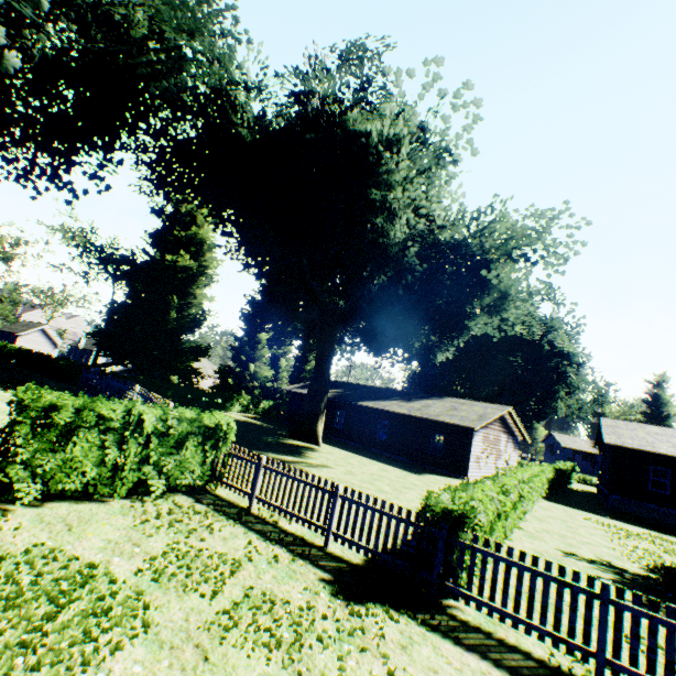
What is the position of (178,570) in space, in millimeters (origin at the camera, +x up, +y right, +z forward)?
(-3825, -2609, 5792)

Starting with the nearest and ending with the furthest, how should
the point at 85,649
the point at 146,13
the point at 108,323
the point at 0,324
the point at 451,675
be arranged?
the point at 85,649 → the point at 451,675 → the point at 146,13 → the point at 108,323 → the point at 0,324

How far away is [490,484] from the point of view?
10.6 metres

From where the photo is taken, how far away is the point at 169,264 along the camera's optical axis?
39.0 meters

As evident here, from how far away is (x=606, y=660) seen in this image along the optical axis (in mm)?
5171

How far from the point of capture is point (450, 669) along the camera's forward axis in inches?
188

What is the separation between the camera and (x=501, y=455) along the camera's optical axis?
2845cm

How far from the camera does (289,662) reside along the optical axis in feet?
14.0

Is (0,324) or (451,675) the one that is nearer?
(451,675)

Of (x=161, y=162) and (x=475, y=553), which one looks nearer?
(x=475, y=553)

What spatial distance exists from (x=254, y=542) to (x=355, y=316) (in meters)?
18.8

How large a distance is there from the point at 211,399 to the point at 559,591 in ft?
113

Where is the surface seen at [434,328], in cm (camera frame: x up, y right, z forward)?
(65, 685, 2495)

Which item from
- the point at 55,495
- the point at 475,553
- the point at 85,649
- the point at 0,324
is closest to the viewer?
the point at 85,649

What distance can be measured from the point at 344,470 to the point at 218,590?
1299 cm

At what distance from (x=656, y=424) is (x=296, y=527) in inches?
3949

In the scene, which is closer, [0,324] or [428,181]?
[428,181]

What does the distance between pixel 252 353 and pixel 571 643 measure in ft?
128

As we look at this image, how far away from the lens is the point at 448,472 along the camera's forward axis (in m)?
24.7

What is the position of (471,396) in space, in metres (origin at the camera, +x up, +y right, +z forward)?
(-8.10, 18.33, 48.05)

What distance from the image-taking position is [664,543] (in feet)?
55.1

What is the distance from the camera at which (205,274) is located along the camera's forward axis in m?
41.1

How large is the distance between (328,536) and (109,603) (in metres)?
4.46
